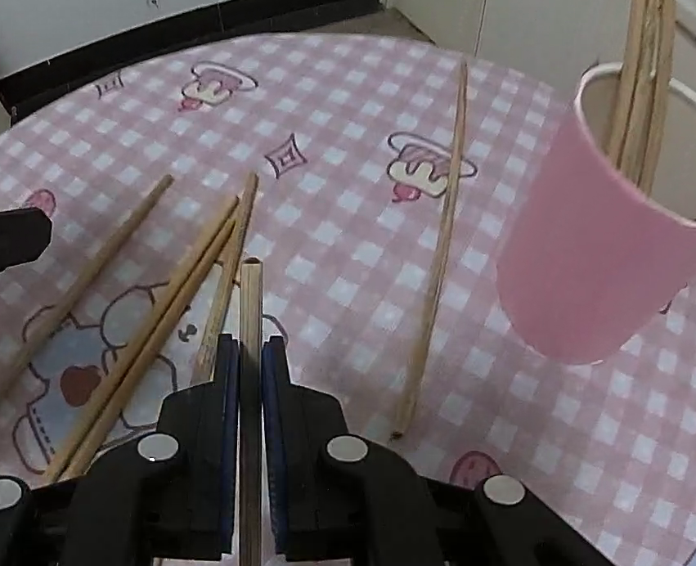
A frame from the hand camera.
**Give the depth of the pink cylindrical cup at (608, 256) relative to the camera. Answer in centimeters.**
Roughly 15.9 cm

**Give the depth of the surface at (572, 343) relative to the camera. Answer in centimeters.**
Roughly 20.9 cm

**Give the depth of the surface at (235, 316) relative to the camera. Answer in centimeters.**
Roughly 22.8 cm

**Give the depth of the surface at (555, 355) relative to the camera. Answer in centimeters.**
Roughly 22.1 cm

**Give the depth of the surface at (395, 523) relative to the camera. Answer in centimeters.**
Roughly 6.8 cm

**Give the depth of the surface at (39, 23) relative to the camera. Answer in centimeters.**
Roughly 116.1 cm

